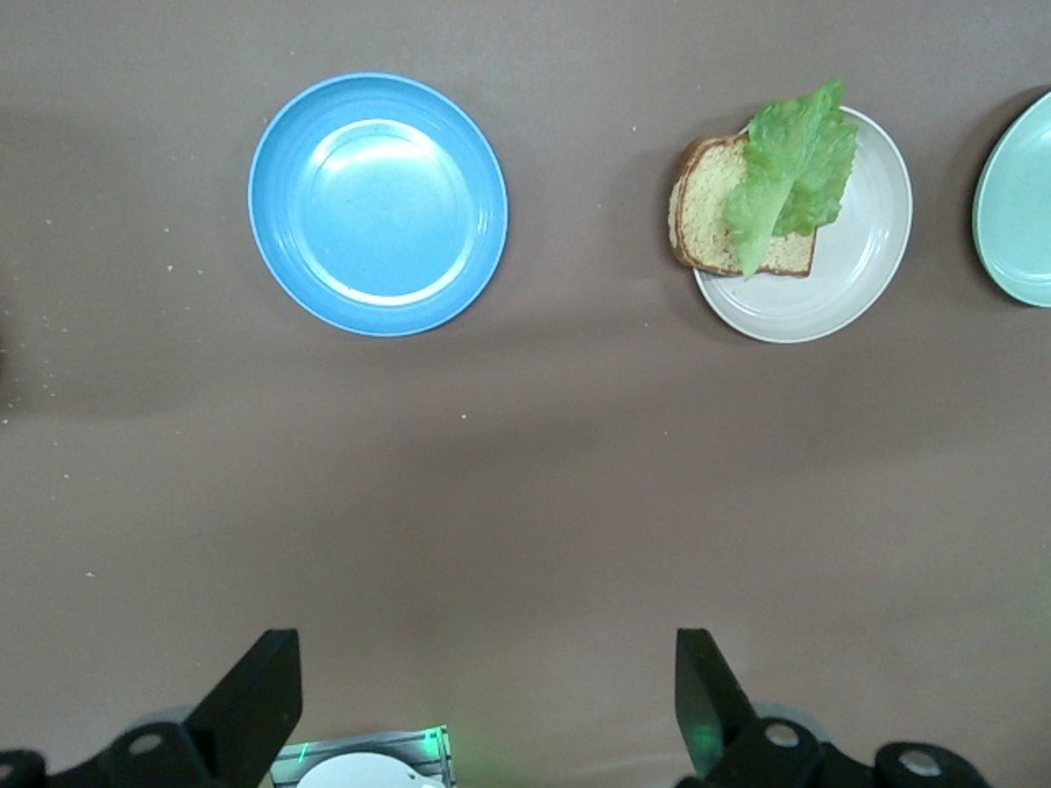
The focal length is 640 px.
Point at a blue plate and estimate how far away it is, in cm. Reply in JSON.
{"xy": [378, 192], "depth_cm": 50.8}
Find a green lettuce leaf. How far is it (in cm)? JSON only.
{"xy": [800, 146], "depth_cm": 48.2}
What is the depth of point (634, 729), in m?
0.724
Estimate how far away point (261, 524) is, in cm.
59.4
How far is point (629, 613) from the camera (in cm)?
67.2
